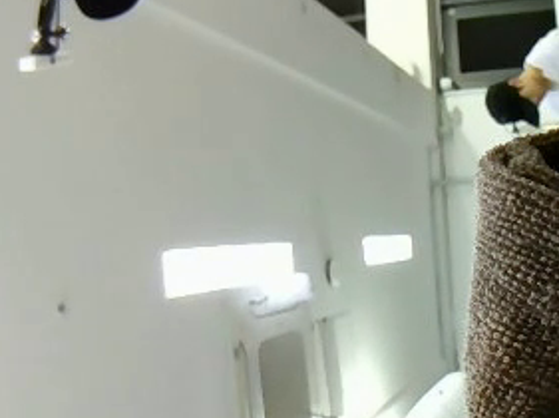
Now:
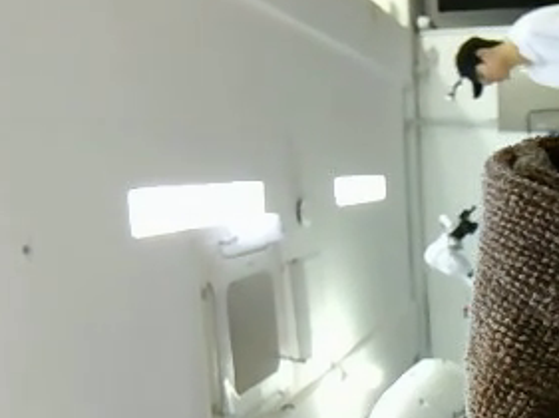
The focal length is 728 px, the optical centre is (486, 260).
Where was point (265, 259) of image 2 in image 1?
[295, 319]
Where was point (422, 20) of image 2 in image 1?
[445, 81]
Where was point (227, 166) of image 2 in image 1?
[257, 227]
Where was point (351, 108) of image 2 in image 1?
[377, 169]
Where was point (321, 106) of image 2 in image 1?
[347, 168]
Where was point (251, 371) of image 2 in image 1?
out of view
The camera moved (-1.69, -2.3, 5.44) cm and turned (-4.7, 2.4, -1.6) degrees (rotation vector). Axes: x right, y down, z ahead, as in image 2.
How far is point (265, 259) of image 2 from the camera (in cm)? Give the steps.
In image 1: (295, 319)
Lens distortion: too large to triangulate
Depth ≈ 338.6 cm
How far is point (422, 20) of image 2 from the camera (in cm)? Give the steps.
In image 1: (445, 81)
Lens distortion: too large to triangulate
Depth ≈ 552.3 cm
